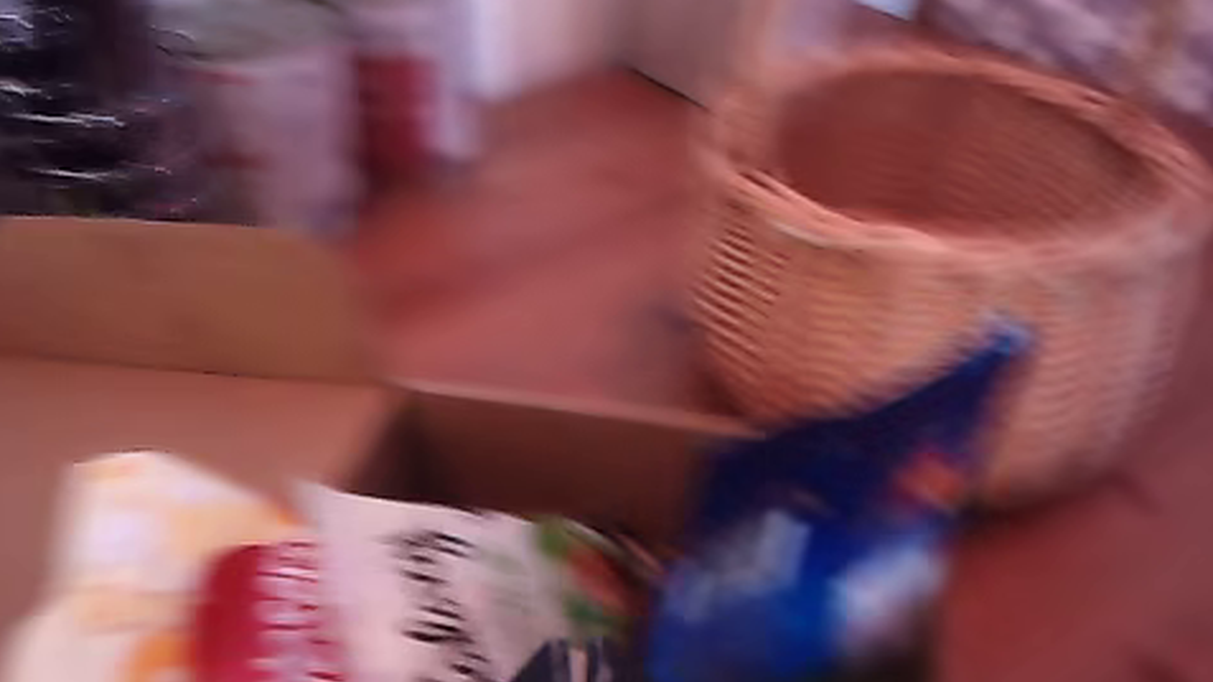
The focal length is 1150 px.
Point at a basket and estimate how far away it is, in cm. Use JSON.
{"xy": [909, 194], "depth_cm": 57.4}
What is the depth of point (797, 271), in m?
0.42
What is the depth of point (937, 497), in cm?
27.1
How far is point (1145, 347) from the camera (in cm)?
44.8
